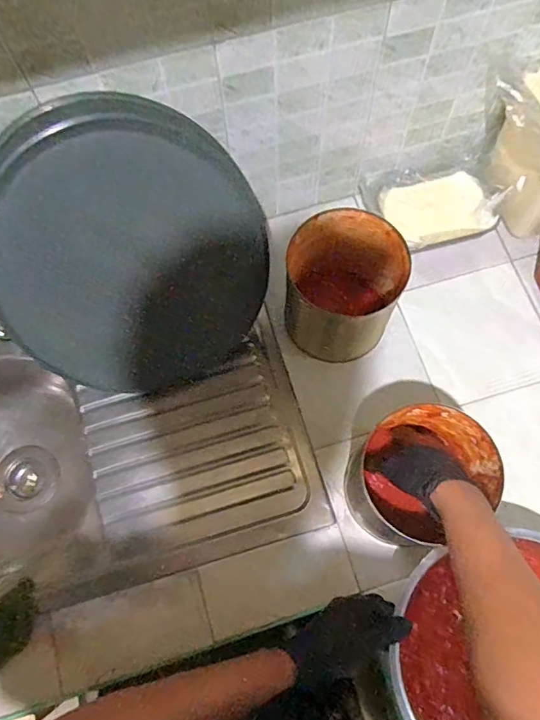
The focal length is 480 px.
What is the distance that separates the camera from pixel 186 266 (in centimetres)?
69.2

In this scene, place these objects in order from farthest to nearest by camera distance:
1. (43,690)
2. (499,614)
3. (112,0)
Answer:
1. (43,690)
2. (112,0)
3. (499,614)

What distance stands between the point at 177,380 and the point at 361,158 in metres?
0.432

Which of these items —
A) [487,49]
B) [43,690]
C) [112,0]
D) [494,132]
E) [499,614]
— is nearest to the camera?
[499,614]

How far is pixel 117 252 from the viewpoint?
0.649 meters

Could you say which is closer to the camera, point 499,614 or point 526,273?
point 499,614

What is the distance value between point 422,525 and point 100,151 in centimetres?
58.0

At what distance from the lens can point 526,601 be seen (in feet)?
1.185

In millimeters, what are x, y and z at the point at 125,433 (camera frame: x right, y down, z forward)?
(-208, 108, 694)

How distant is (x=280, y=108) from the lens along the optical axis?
633 millimetres

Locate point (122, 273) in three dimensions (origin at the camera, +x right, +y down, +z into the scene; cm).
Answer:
(-19.6, -11.2, 66.4)

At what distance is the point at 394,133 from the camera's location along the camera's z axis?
74.0 cm

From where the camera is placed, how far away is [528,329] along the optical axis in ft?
2.484

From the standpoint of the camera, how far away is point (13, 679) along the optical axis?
0.585 m

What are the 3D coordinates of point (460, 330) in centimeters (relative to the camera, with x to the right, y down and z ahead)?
(30.5, -4.4, 77.6)

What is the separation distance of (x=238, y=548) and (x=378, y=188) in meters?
0.610

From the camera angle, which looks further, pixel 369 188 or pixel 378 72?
pixel 369 188

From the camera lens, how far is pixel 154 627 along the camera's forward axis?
617 mm

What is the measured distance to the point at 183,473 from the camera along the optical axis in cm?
68.8

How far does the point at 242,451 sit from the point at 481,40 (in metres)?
0.614

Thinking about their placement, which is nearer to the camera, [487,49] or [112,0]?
[112,0]

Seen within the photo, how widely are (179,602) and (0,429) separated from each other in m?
0.435

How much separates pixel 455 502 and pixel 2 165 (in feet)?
1.938
